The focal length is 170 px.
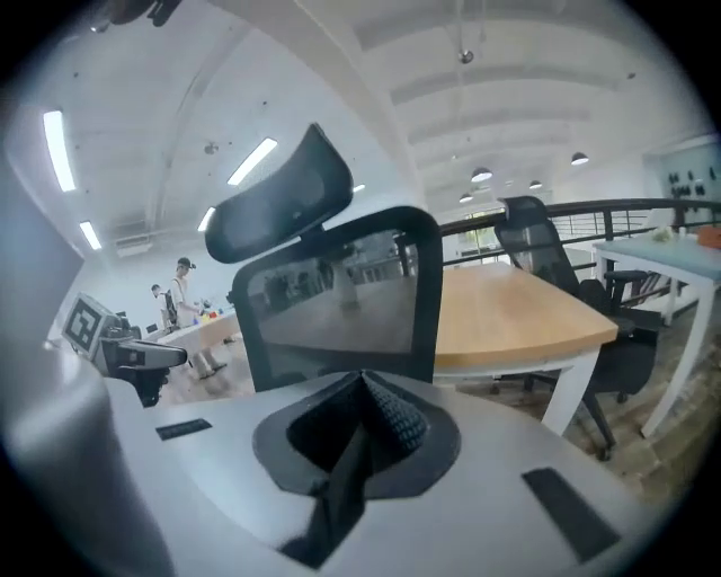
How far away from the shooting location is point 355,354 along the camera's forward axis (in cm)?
34.0

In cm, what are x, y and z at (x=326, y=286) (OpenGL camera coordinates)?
(-7.4, 0.4, -35.4)

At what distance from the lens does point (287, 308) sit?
40.3 cm

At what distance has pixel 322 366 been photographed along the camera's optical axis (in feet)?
1.225

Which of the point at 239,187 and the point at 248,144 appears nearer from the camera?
the point at 248,144

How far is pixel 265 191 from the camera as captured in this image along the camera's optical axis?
289mm

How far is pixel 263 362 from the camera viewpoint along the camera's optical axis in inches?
16.25

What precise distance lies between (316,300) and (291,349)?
6.37 inches

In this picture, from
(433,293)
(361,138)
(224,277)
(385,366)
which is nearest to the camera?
(433,293)

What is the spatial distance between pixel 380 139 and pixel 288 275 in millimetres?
2013

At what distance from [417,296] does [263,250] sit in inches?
12.41

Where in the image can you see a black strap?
[339,497]

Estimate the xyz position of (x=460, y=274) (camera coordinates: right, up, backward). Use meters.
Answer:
(0.474, 0.069, -0.753)

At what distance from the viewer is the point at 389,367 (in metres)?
0.300

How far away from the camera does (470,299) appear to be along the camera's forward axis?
0.445m

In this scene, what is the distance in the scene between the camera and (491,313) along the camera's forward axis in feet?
1.087

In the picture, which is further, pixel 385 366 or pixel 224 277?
pixel 224 277

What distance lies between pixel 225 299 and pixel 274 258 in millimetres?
5891
